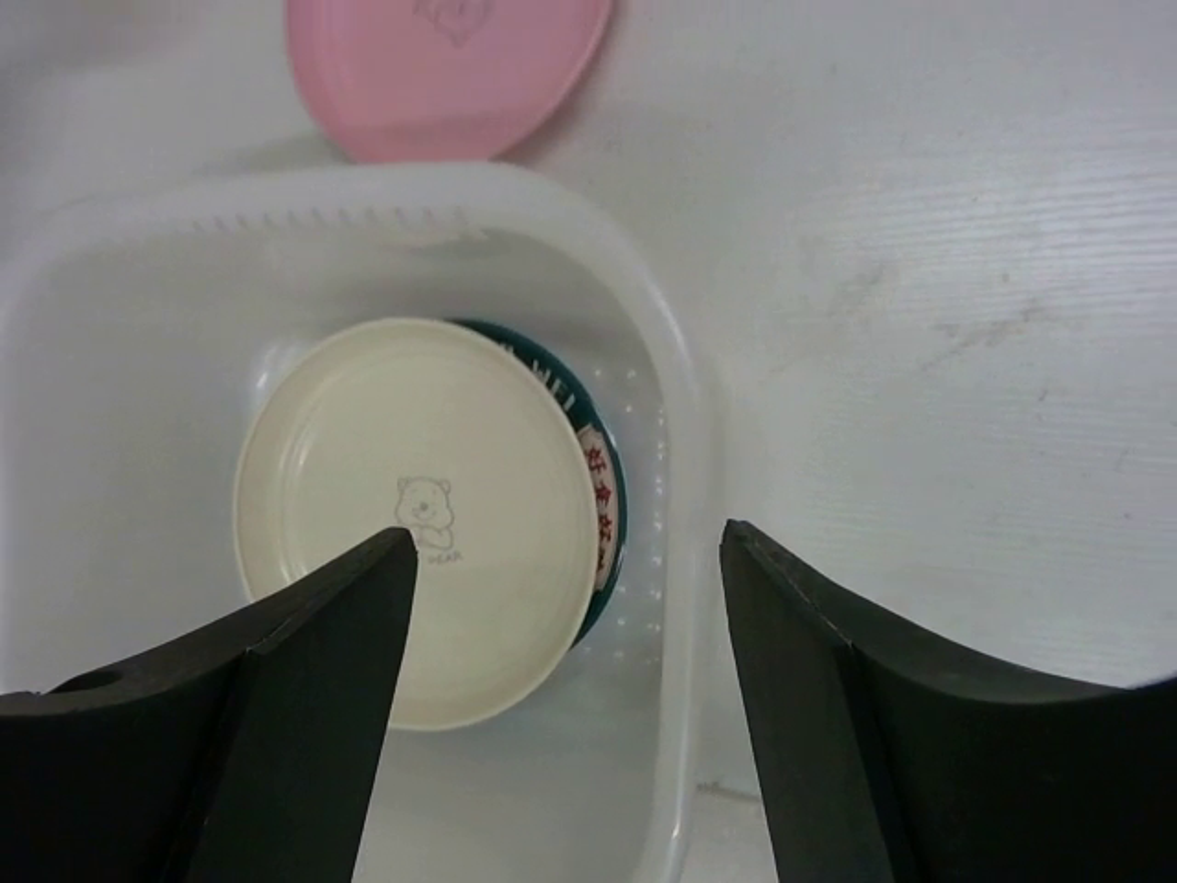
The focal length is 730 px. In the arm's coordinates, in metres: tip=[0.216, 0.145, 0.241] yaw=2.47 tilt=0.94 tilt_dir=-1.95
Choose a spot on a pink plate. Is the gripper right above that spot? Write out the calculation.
Pink plate: at (401, 78)
Where the gripper would land: (670, 511)
Gap right in the picture ≈ -0.185 m
Gap up in the picture ≈ 0.230 m
Picture right, in the arm's axes = (cos(yaw), sin(yaw)) = (cos(2.47), sin(2.47)) = (-0.783, 0.622)
Picture up, in the arm's axes = (-sin(yaw), cos(yaw)) = (-0.622, -0.783)
Move = gap right × picture right + gap up × picture up = -0.185 × (-0.783, 0.622) + 0.230 × (-0.622, -0.783) = (0.002, -0.295) m
Goal = tip + move = (0.216, 0.145) + (0.002, -0.295) = (0.218, -0.150) m
Distance to move = √(0.002² + (-0.295)²) = 0.295 m
Lined up (within 0.02 m)? 0.295 ≥ 0.02, so no
